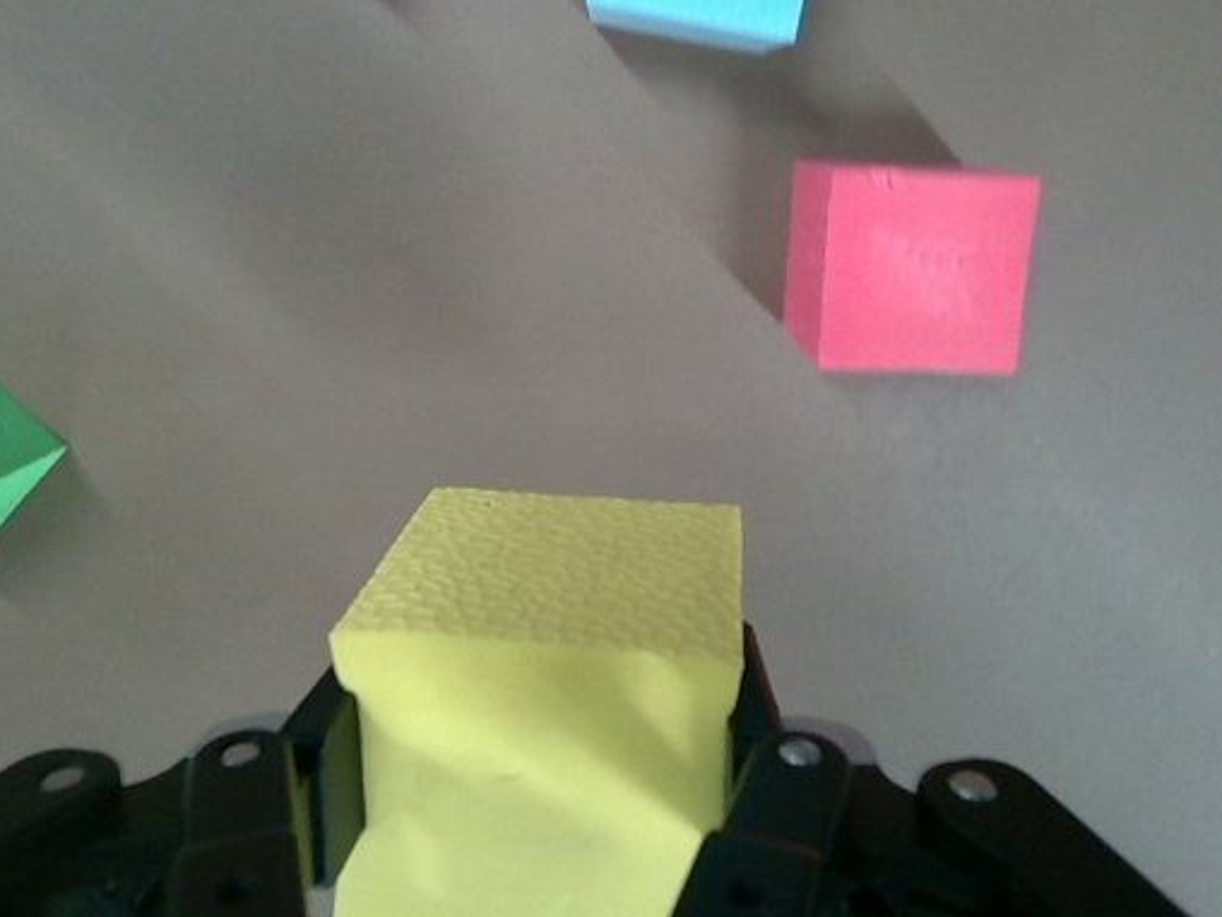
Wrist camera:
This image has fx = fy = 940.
How much is the width of the pink block near column 910, row 261? (in metres)
approx. 0.073 m

